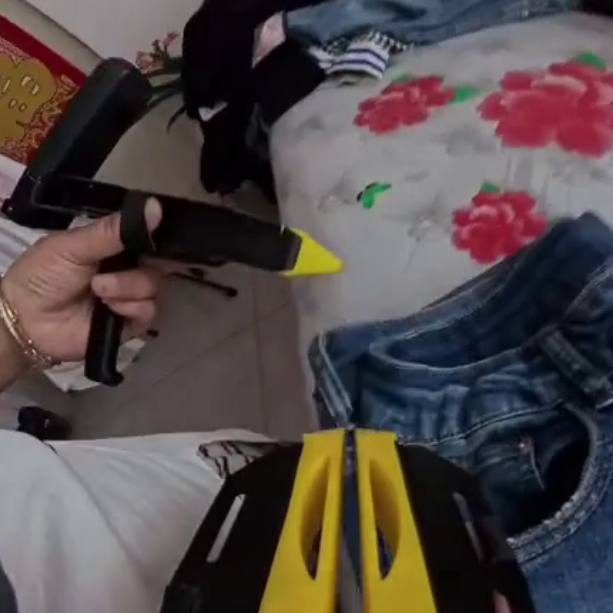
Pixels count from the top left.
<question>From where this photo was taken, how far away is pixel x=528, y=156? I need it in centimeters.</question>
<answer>About 33.6 centimeters.</answer>
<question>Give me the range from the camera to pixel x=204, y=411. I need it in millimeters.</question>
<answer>The camera is 1583 millimeters from pixel x=204, y=411.</answer>
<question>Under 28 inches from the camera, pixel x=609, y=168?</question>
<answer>Yes</answer>
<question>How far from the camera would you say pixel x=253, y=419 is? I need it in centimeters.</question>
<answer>Depth: 140.6 centimeters.</answer>
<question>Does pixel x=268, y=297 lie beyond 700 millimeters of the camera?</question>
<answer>Yes</answer>
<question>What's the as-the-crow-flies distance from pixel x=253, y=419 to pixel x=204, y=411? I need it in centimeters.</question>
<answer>Around 28.7 centimeters.</answer>
